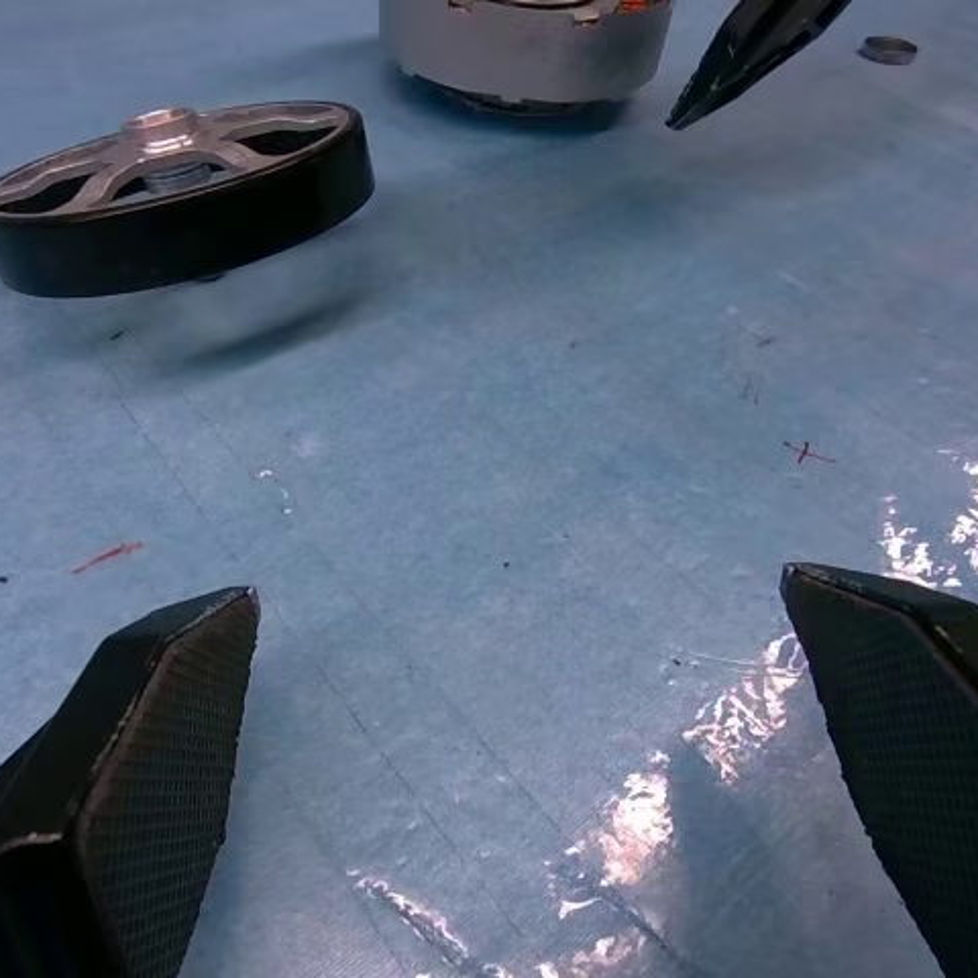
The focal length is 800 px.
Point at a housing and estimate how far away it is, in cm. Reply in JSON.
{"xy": [528, 45], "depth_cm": 22.8}
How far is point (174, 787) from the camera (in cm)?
7.7
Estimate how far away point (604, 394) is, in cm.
16.6
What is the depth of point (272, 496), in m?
0.142
